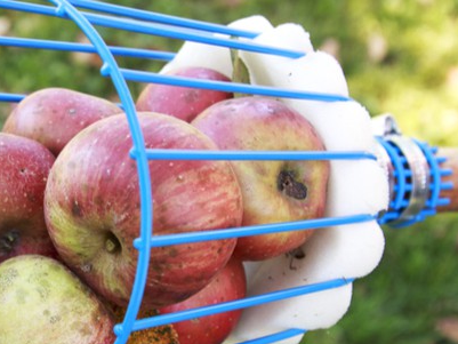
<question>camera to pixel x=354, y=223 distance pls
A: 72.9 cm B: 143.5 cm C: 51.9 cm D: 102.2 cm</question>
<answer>C: 51.9 cm</answer>
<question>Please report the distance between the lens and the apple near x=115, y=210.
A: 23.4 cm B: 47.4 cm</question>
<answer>B: 47.4 cm</answer>
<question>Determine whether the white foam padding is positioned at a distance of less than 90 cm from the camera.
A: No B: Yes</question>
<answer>B: Yes</answer>
